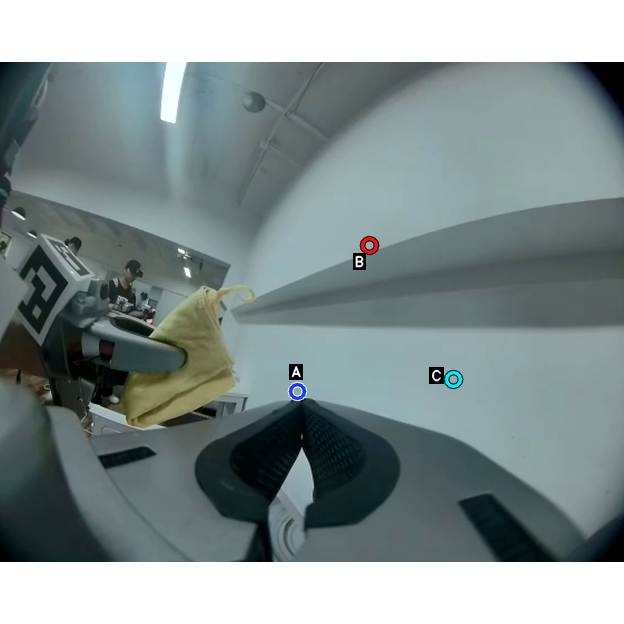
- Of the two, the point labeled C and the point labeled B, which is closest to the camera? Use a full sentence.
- Of the point labeled C and the point labeled B, the lower depth value goes to the point labeled C.
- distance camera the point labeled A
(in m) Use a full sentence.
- The camera sees the point labeled A at a depth of 0.720 meters.
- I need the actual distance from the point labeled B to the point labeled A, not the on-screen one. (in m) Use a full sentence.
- In the real scene, the point labeled B and the point labeled A are separated by 0.653 meters, point to point.
